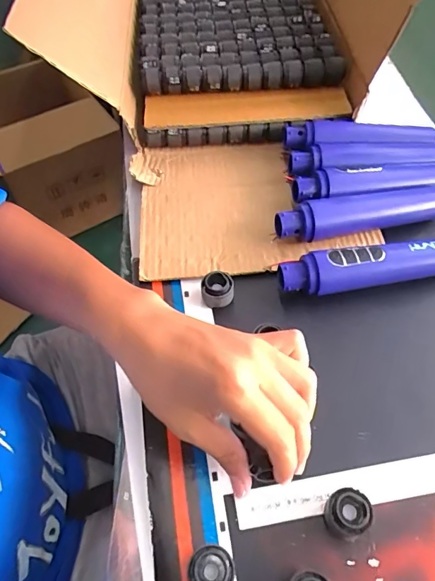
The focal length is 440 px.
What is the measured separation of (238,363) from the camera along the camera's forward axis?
0.262 meters

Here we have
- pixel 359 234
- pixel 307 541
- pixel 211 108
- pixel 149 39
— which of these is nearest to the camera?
pixel 307 541

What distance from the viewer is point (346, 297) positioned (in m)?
0.397

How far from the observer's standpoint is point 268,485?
1.027 feet

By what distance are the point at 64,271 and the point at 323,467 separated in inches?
9.75

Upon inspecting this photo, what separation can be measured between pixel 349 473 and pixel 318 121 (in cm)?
36.5

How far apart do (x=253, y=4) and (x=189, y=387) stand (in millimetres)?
591

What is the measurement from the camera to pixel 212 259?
427mm

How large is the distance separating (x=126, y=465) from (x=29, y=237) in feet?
0.692

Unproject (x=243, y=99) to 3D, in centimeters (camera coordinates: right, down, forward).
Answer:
(3.1, -22.8, 51.9)

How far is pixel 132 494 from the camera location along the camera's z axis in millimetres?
314

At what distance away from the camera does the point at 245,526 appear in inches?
11.83

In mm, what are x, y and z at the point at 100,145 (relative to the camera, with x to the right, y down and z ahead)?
(-350, -432, 1304)

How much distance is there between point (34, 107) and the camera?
131.7 centimetres

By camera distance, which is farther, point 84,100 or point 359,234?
point 84,100

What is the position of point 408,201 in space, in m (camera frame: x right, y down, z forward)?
(0.189, -0.088, 0.431)

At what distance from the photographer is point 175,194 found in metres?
0.475

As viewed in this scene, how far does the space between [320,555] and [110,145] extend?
124.3cm

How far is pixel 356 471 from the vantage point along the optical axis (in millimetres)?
316

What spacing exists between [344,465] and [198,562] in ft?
0.403

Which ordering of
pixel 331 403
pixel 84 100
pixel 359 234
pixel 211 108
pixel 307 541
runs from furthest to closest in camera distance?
pixel 84 100
pixel 211 108
pixel 359 234
pixel 331 403
pixel 307 541

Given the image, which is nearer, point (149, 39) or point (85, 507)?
point (85, 507)
